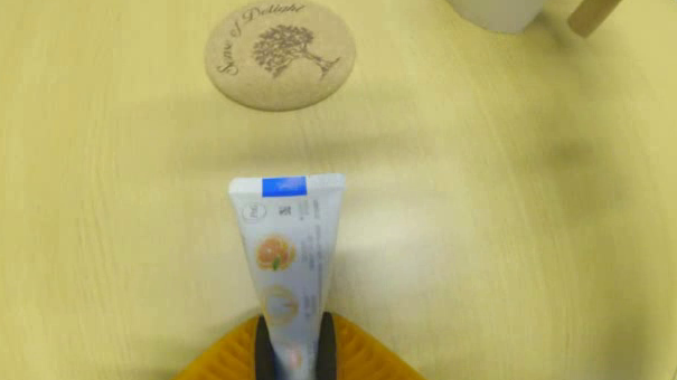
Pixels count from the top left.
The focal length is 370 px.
### Between the surface at <99, 179> and the round cork coaster at pixel <278, 54>, which is nearer the lens? Tell me briefly.
That's the surface at <99, 179>.

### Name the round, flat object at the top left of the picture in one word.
Coaster

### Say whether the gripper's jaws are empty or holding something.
The jaws are holding a white tube.

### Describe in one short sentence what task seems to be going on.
The gripper seems to be picking up or moving a white tube over a table.

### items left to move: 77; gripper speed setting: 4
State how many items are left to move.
There are 77 items left to move.

### quick check: the surface at <284, 293> or the surface at <411, 307> closer to cam? Tell me briefly.
The surface at <284, 293> is nearer the lens.

### Work out how far the pale yellow wood-grain desktop at pixel <80, 208> is from the camera's viewpoint. [centimetres] Use a full sentence.
The camera is 14.9 cm from the pale yellow wood-grain desktop at pixel <80, 208>.

